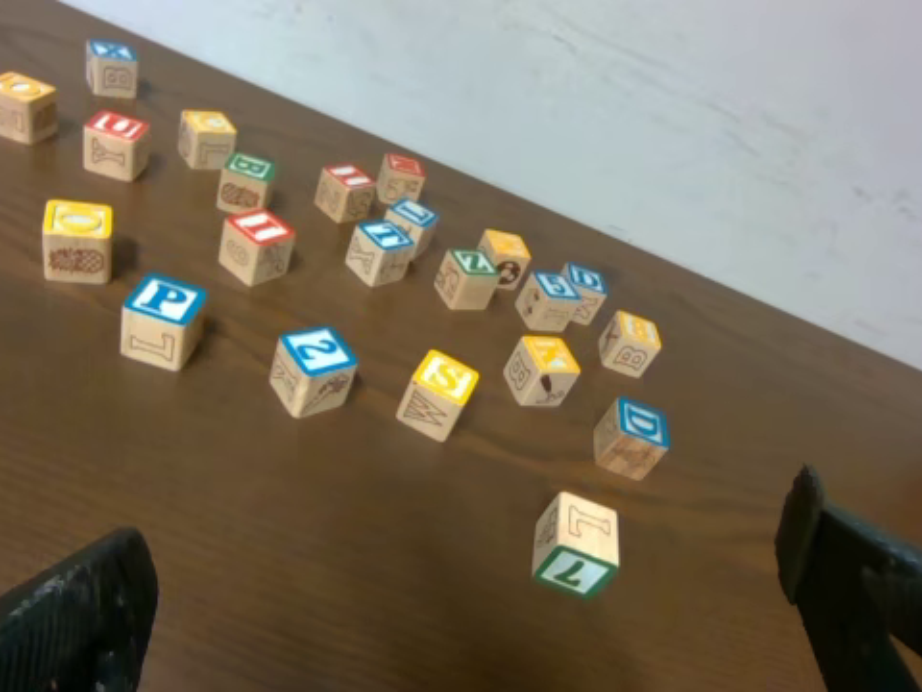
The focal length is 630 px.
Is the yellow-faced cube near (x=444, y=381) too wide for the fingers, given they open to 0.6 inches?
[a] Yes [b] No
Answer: [a] Yes
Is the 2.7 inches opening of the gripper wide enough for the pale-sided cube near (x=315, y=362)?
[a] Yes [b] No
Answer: [a] Yes
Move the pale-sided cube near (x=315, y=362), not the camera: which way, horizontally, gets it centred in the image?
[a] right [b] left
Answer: [a] right
